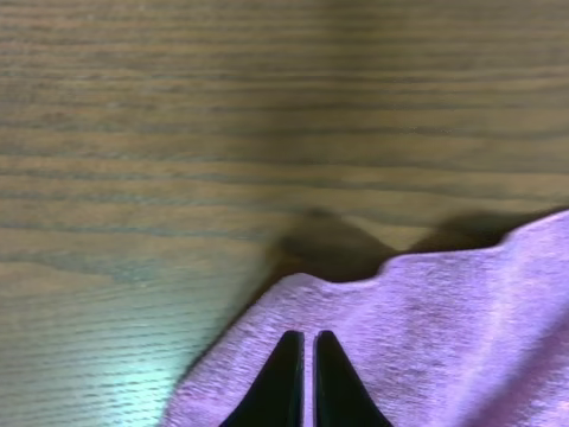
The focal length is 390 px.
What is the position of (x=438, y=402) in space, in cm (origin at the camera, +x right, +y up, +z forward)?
(7.7, -9.5, 18.8)

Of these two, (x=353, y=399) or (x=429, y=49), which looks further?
(x=429, y=49)

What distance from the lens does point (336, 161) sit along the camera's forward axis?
0.624 ft

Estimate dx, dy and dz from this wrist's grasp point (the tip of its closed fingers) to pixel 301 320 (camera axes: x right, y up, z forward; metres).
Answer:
(0.004, -0.018, 0.091)

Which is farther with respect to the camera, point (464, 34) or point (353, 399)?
point (464, 34)

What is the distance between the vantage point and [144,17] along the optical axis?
18.4cm

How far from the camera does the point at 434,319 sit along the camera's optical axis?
0.620ft

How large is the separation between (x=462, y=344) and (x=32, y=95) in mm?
238

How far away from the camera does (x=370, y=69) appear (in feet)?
0.630

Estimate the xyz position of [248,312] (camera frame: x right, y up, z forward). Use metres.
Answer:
(-0.017, -0.047, 0.183)

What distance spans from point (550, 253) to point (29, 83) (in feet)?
0.886

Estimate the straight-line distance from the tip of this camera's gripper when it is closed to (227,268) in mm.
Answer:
96

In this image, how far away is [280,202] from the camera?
0.617 ft

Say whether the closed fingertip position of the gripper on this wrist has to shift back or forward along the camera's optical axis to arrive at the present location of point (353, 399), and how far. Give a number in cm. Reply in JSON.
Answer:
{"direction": "back", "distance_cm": 3.5}

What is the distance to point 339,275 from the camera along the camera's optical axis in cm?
19.0

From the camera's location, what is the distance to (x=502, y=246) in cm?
19.2

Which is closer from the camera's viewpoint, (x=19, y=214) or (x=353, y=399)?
(x=353, y=399)

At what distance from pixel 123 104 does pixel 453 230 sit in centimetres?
17.3

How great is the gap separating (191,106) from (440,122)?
125 millimetres

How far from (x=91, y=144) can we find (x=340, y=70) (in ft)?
0.406

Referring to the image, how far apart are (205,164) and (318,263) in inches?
2.85

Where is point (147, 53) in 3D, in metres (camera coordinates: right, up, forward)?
(-0.064, 0.075, 0.184)

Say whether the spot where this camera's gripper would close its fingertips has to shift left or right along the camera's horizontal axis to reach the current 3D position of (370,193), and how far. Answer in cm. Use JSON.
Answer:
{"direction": "right", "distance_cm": 3.9}

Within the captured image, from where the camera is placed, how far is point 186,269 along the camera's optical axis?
18.4cm

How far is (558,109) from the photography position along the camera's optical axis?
0.199m
